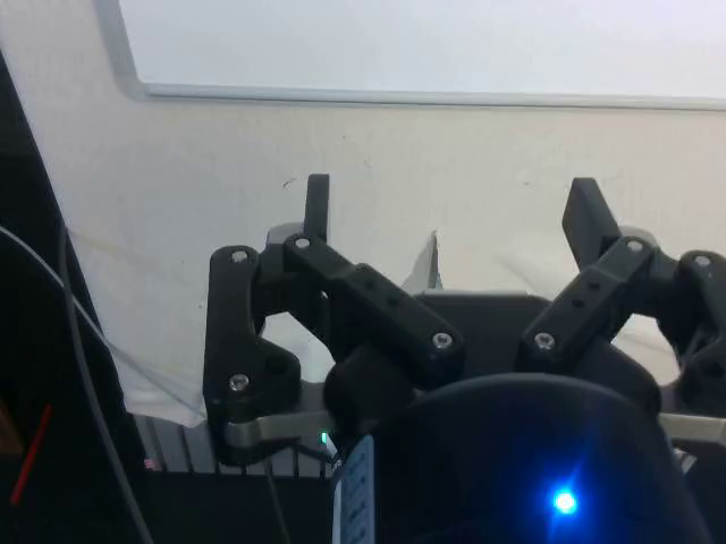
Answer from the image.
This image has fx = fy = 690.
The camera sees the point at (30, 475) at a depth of 105.2 centimeters.
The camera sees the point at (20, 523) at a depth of 102.4 centimeters.
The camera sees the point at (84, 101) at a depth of 58.9 centimeters.
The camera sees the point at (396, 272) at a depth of 73.1 centimeters.
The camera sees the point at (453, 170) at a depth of 63.1 centimeters.
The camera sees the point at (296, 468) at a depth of 104.7 centimeters.
